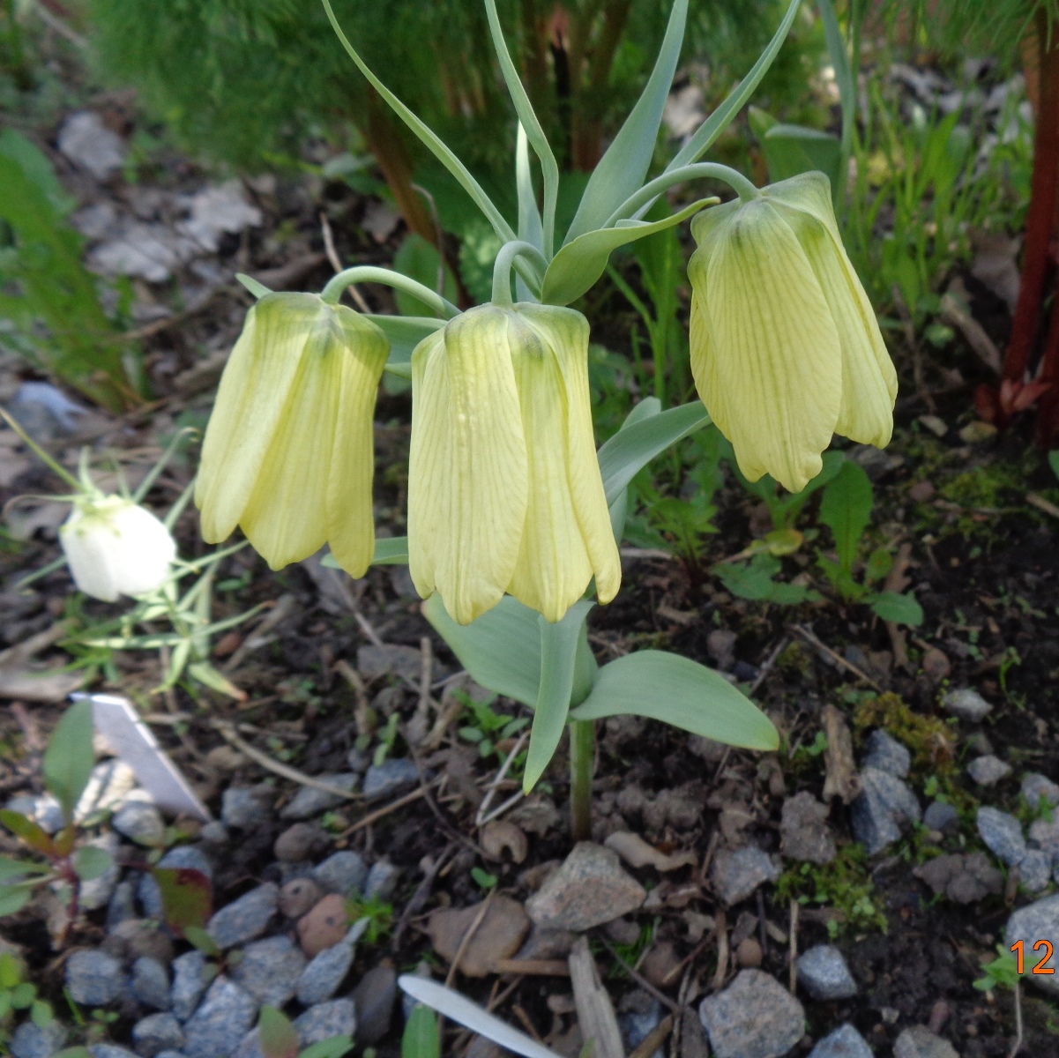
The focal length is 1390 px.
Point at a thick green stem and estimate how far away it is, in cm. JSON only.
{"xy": [682, 178], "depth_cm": 19.8}
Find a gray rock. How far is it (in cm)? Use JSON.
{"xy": [585, 890], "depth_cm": 25.7}
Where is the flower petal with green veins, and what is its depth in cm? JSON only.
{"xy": [465, 464], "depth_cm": 19.0}
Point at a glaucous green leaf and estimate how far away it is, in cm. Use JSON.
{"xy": [678, 699], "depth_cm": 22.9}
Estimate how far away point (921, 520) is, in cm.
32.5
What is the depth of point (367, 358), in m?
0.208
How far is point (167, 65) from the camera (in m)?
0.353
